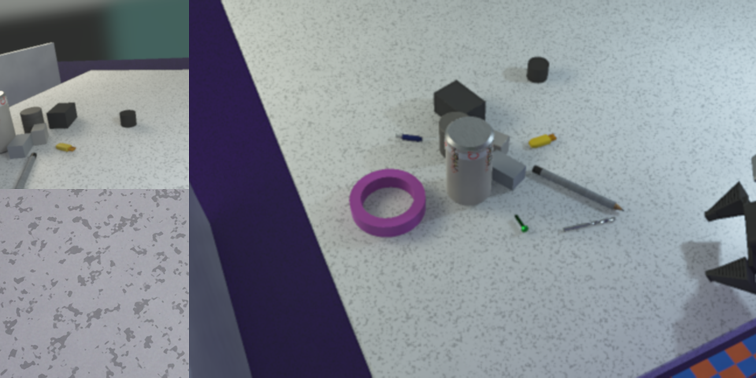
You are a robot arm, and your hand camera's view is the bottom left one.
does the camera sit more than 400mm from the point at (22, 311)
no

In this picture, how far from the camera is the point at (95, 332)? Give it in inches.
approx. 7.3in

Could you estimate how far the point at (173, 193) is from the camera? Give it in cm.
approx. 20.7cm

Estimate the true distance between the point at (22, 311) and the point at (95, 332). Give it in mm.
approx. 30mm

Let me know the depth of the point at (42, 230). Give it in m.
approx. 0.210m

